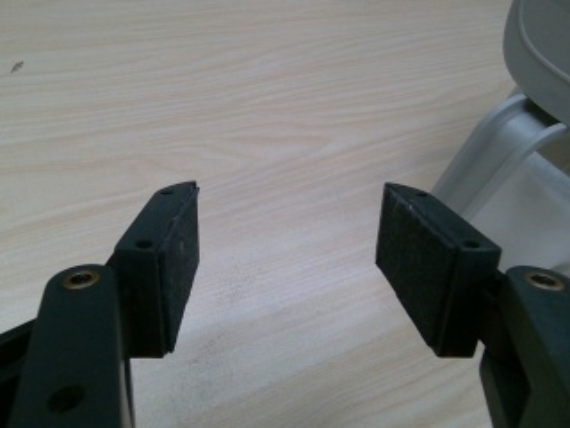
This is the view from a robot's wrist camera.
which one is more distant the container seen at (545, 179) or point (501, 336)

The container seen at (545, 179).

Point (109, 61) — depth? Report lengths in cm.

29.4 cm.

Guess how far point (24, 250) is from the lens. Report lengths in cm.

18.0 cm.

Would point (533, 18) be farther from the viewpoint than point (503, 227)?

Nope.

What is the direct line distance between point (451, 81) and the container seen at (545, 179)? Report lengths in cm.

20.8 cm.

